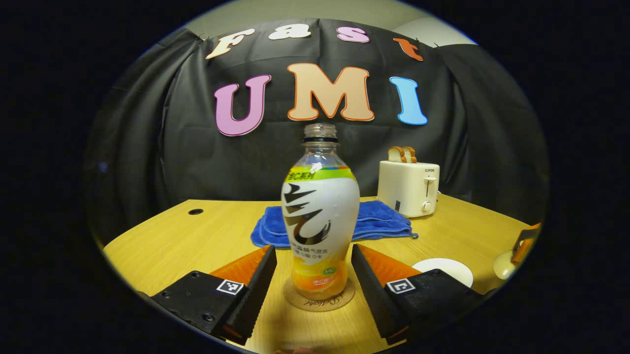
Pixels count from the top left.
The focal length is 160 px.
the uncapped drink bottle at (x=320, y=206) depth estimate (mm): 97
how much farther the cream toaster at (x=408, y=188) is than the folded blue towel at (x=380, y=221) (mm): 44
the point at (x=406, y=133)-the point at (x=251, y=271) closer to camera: point at (x=251, y=271)
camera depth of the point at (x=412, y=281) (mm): 61
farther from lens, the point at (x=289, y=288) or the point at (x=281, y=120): point at (x=281, y=120)
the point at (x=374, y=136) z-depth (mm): 582
